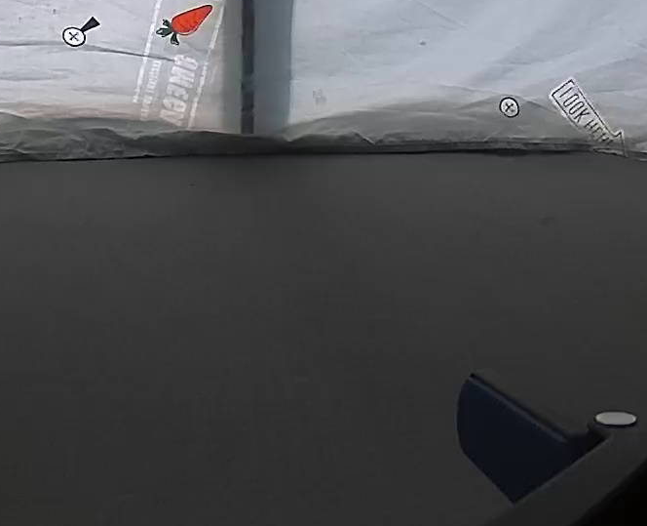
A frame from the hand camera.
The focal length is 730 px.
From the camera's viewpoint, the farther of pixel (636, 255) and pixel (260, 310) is pixel (636, 255).
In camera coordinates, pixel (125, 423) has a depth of 50 centimetres.
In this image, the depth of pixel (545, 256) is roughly 73 centimetres.
